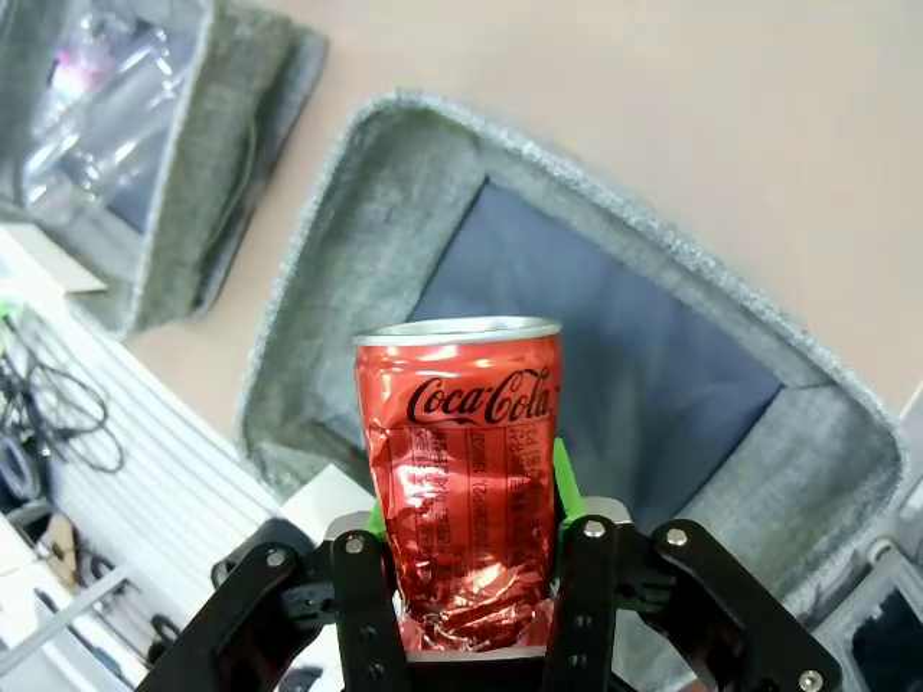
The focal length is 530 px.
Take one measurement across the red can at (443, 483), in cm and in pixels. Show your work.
Actual span ≈ 3.9 cm
Endpoints: (375, 483), (553, 483)
Apparent span = 553 - 375 = 178 px
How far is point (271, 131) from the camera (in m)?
0.297
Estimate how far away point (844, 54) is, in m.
0.214
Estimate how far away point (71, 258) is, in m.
0.329
